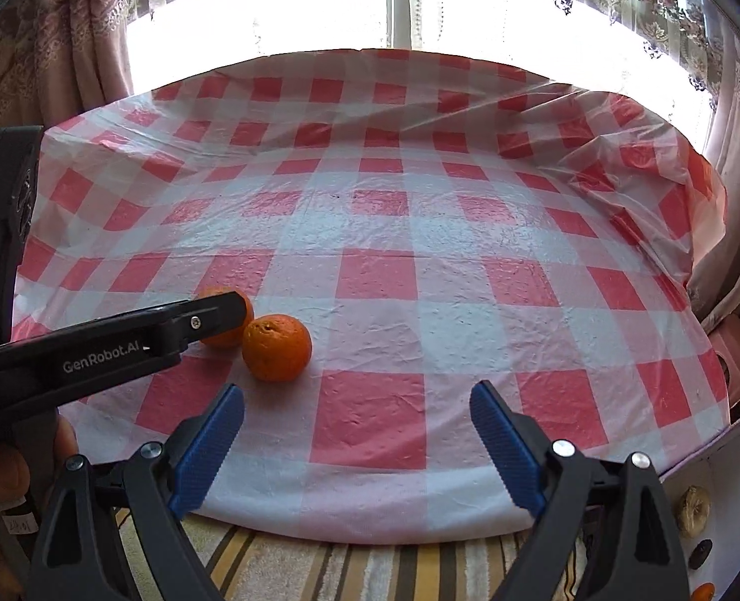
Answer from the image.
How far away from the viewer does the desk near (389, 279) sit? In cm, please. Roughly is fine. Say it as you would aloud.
Twenty-two centimetres.
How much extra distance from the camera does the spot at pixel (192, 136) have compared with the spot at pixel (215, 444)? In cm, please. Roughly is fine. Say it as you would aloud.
Thirty-four centimetres.
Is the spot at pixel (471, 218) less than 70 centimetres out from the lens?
Yep.
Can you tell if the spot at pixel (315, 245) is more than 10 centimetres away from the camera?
Yep.
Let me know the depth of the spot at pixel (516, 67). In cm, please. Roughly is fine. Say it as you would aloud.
Forty-two centimetres.
